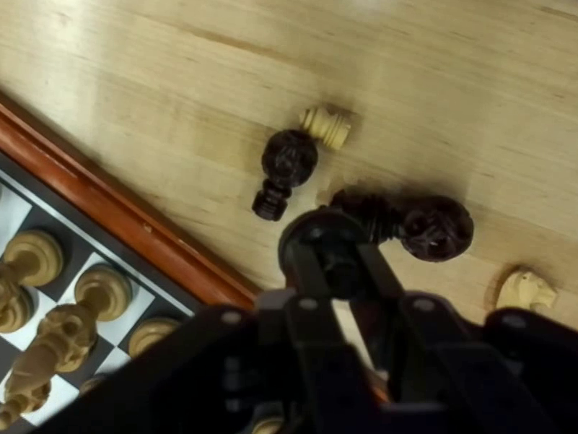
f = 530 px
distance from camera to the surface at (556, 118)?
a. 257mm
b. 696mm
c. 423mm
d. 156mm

a

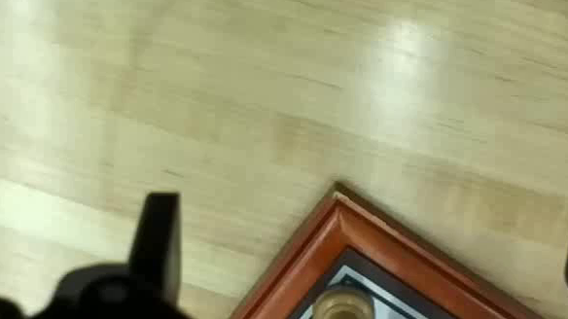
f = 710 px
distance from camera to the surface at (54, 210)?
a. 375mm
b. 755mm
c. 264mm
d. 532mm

a

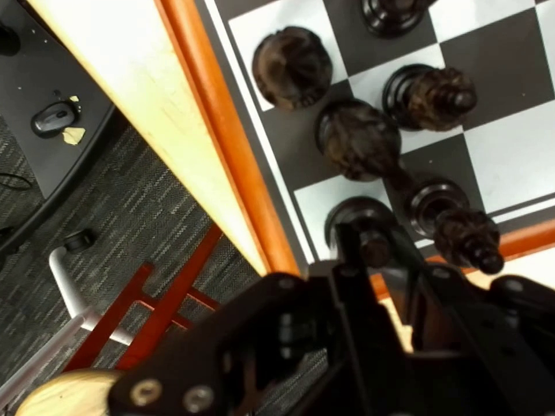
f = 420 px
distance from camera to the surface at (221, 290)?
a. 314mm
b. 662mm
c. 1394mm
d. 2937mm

c

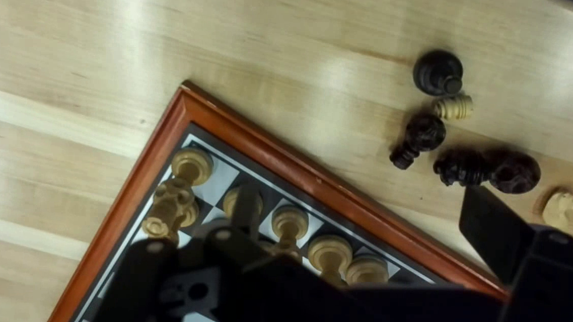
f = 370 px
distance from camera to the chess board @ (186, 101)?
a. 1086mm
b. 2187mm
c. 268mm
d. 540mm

c

